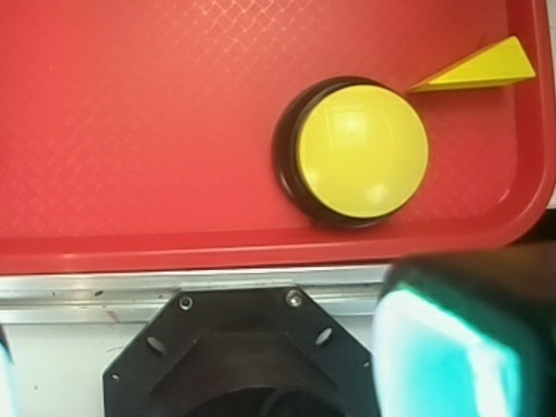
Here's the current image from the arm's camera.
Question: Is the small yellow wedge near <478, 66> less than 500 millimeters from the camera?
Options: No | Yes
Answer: Yes

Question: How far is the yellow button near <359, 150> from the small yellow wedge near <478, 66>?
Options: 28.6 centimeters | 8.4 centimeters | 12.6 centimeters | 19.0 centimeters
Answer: 8.4 centimeters

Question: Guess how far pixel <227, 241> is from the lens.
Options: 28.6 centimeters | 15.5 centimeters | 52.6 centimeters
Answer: 28.6 centimeters

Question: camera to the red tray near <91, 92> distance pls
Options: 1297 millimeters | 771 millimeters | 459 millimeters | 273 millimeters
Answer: 273 millimeters

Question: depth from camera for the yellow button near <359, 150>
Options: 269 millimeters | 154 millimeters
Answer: 269 millimeters

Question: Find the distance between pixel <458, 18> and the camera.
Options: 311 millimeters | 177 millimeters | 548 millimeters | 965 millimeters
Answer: 311 millimeters

